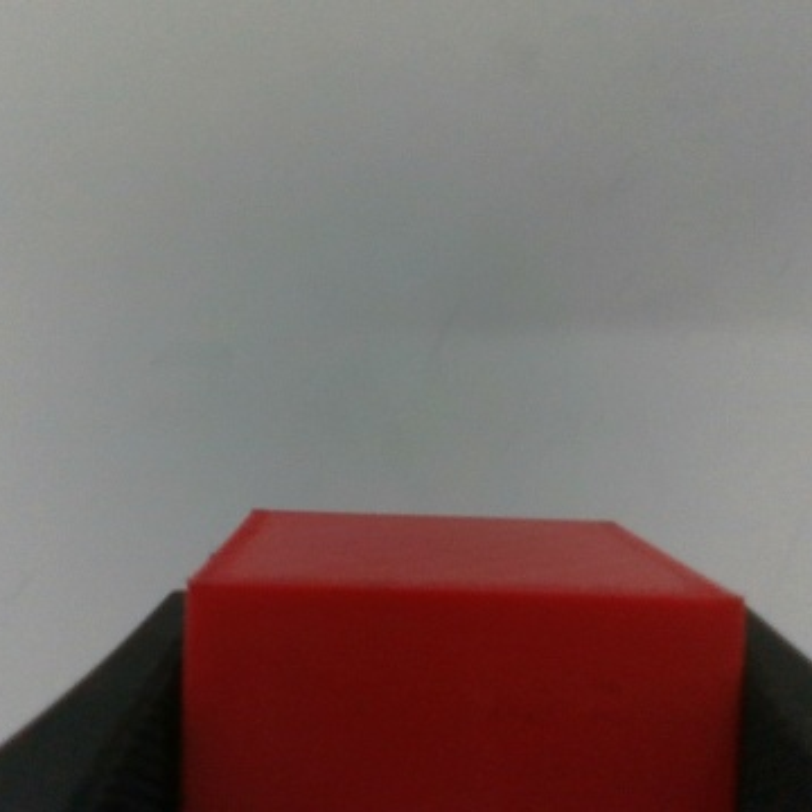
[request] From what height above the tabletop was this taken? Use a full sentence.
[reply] The lens's height over the tabletop is 24.1cm.
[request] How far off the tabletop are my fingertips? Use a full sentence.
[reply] The fingertips are 12.1cm off the tabletop.
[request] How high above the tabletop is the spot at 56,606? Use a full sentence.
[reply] The spot at 56,606 is 0.0cm above the tabletop.
